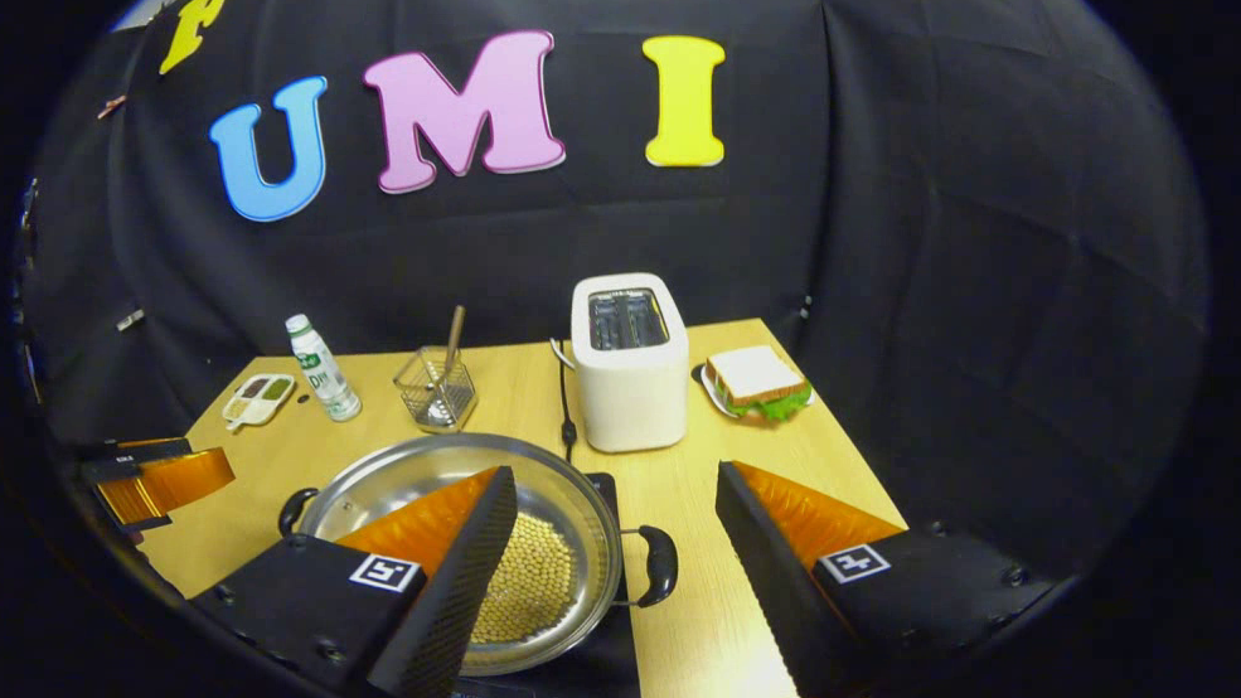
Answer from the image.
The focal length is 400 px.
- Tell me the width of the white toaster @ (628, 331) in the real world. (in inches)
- 4.5 in
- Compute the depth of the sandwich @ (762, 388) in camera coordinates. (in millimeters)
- 484 mm
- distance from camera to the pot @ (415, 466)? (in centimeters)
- 33.5 cm
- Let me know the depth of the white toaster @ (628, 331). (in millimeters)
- 469 mm
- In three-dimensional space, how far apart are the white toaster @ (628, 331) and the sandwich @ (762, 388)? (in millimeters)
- 198 mm
